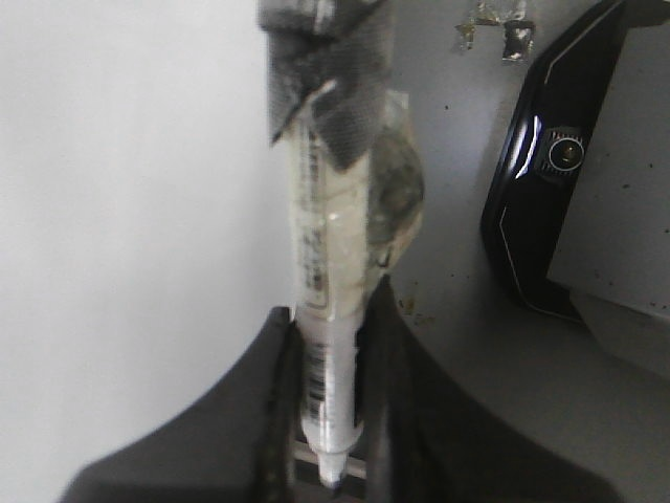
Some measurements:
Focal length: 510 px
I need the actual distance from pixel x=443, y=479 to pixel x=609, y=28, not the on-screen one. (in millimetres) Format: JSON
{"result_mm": 908}

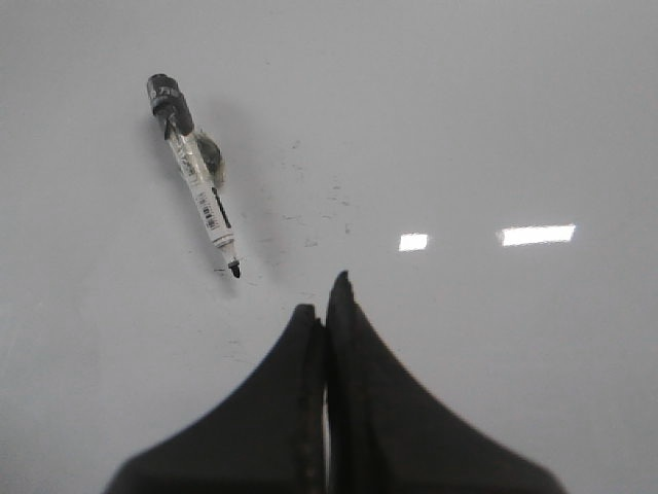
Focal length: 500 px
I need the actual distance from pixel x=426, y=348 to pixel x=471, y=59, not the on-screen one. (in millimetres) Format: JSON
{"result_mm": 192}

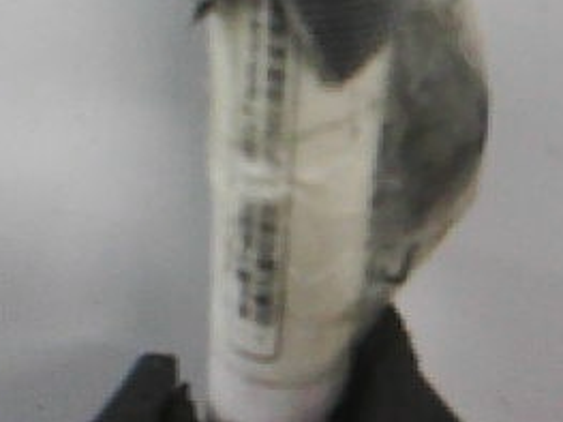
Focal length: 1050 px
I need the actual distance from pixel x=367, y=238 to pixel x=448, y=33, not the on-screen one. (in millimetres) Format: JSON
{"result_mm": 22}

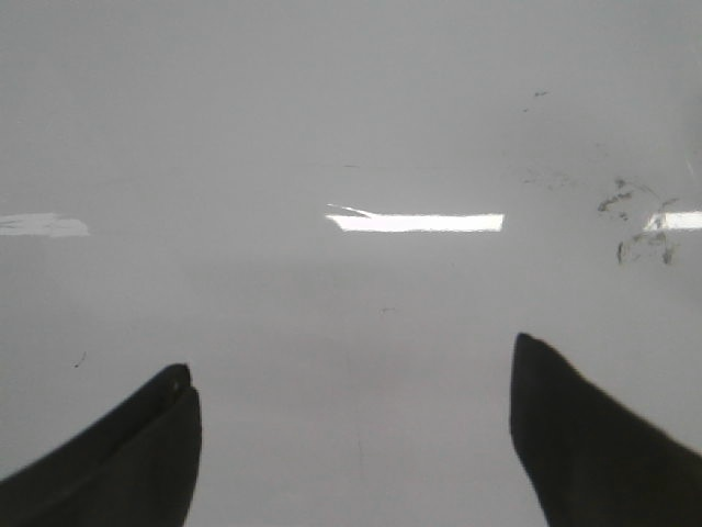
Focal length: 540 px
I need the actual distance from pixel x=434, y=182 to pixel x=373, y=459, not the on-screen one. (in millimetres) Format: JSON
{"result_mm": 195}

